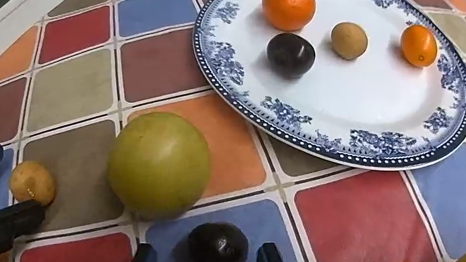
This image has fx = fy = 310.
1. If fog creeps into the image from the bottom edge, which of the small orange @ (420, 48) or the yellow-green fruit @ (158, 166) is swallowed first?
The yellow-green fruit.
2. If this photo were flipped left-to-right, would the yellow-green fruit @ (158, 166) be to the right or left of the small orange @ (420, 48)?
Right.
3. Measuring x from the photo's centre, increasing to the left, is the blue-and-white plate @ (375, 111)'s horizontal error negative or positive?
Negative.
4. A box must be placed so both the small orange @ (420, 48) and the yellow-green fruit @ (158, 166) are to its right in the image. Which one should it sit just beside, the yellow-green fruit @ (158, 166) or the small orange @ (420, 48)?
The yellow-green fruit.
